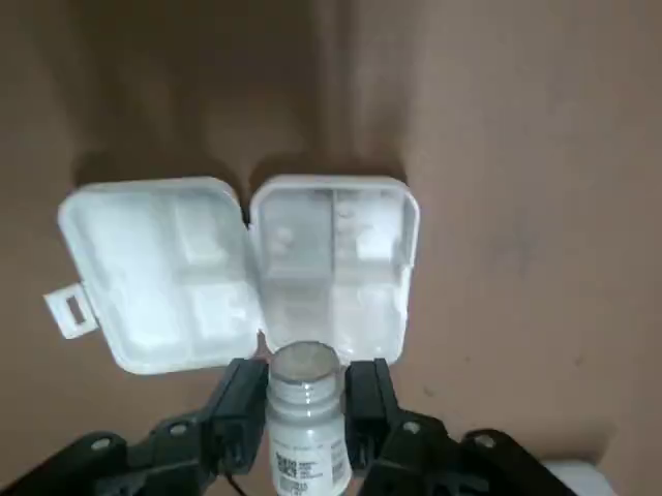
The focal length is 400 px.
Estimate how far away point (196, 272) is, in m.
0.196
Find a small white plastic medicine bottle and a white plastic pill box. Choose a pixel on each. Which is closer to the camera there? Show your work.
Small white plastic medicine bottle: pixel (302, 439), depth ≈ 12.1 cm
White plastic pill box: pixel (331, 187), depth ≈ 17.1 cm
Comparison: 12.1 < 17.1
Answer: small white plastic medicine bottle
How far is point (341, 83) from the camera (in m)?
0.166
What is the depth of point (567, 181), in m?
0.196
